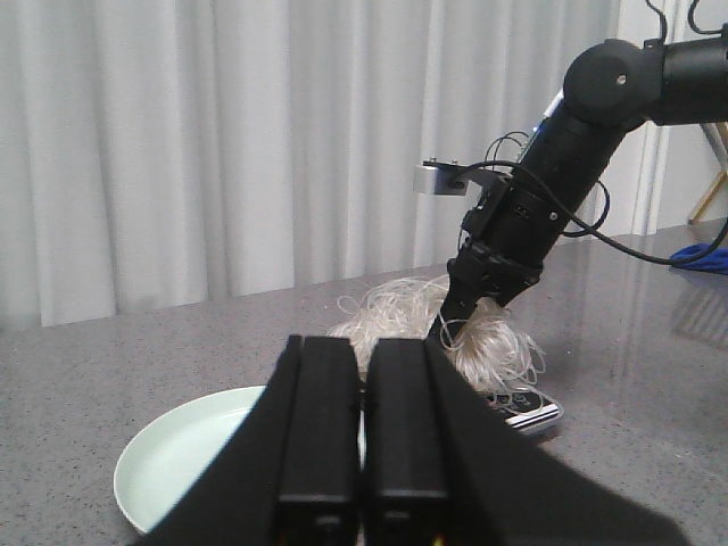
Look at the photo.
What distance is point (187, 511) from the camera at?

0.064 meters.

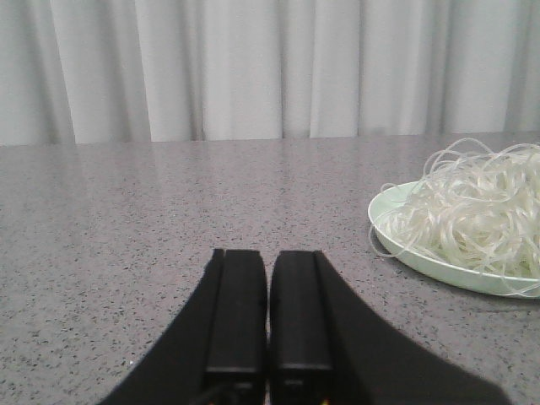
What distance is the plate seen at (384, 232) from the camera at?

0.326 meters.

